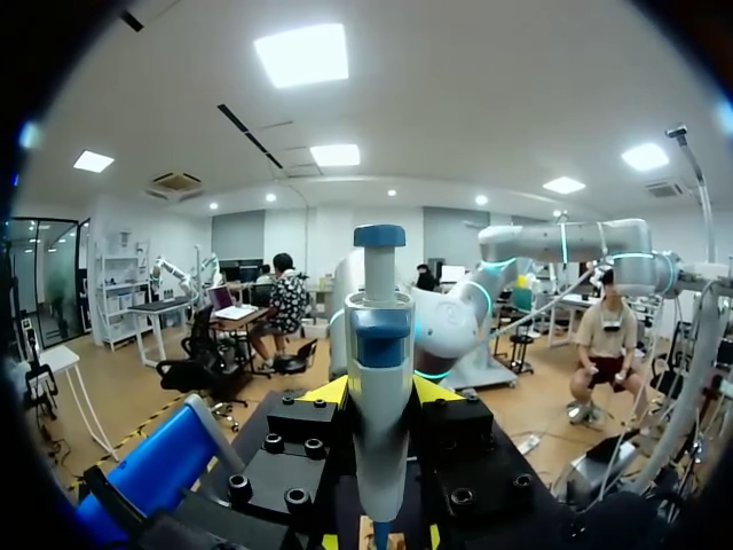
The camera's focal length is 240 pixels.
- dist point (220, 397) to point (227, 400)? Measure in feet. Answer in JSON.
- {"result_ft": 0.3}
- Of point (215, 323) and point (420, 354), which lies nearer to the camera? Answer in JSON.
- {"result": "point (420, 354)"}
- What's the distance to point (227, 400) from the camera position? Measure in feet. Answer in JSON.
- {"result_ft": 5.6}
- Estimate the camera's range to point (220, 397). Measure in feet. Answer in JSON.
- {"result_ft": 5.7}
- Who's closer to the camera, point (262, 227) or point (291, 296)? Answer in JSON.
- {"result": "point (291, 296)"}
- Depth estimate for point (427, 257), please. Measure in feet. Answer in JSON.
- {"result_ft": 17.8}
